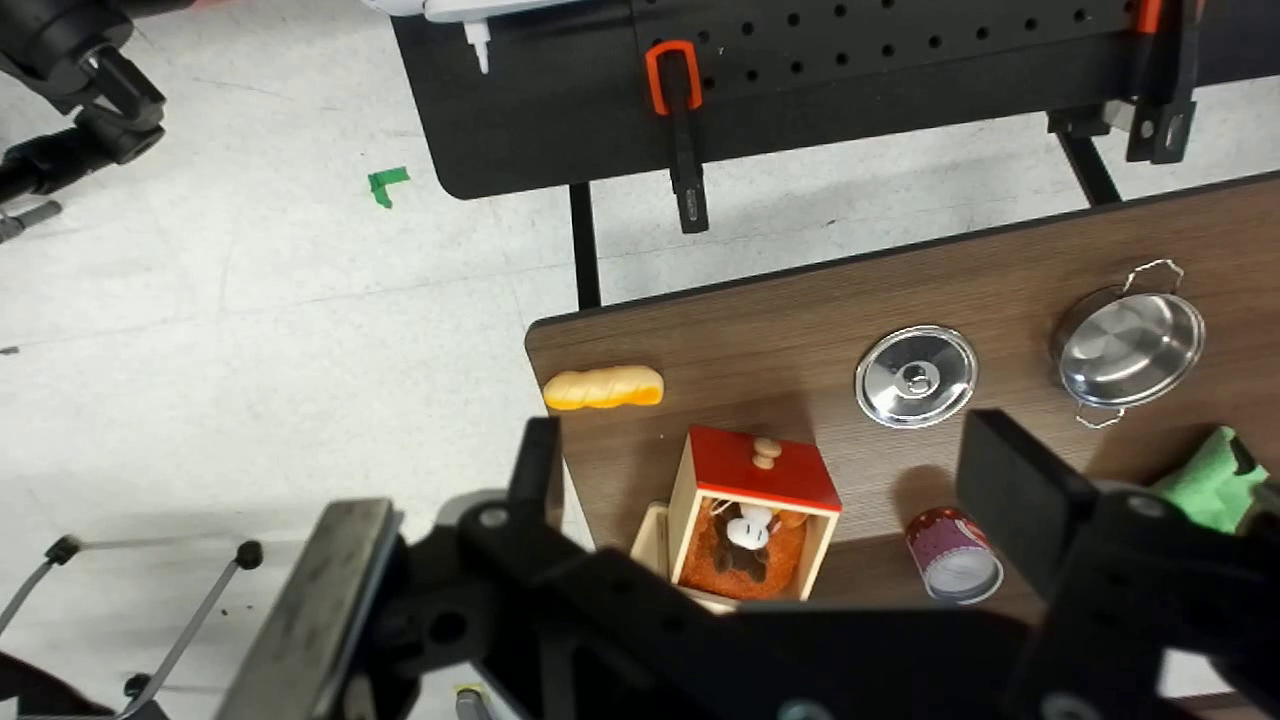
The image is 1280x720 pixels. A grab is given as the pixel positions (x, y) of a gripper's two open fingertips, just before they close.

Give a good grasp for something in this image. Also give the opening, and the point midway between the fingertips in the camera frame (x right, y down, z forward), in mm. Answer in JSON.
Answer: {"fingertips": [[602, 347], [608, 418]], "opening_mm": 71, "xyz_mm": [-30, 19, 628]}

